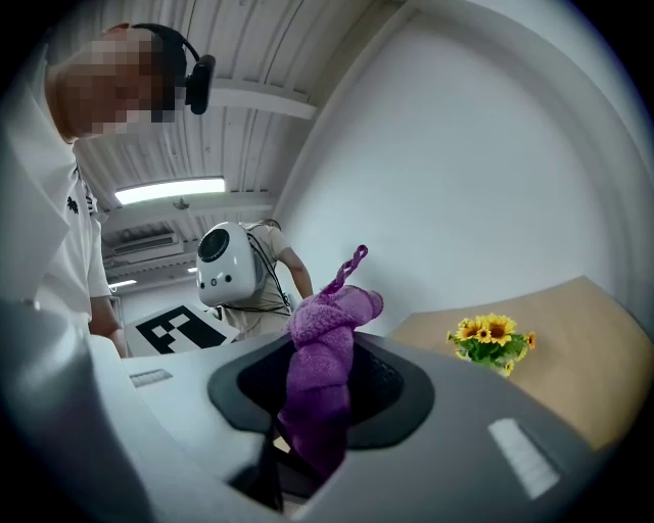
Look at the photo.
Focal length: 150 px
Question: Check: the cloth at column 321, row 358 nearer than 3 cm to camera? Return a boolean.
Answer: False

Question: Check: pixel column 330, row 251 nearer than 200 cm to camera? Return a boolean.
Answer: True

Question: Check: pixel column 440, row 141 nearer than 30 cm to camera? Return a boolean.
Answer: False

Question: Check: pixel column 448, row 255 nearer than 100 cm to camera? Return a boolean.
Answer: True

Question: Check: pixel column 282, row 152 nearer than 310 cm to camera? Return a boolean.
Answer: True

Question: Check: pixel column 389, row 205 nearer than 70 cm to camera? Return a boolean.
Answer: False

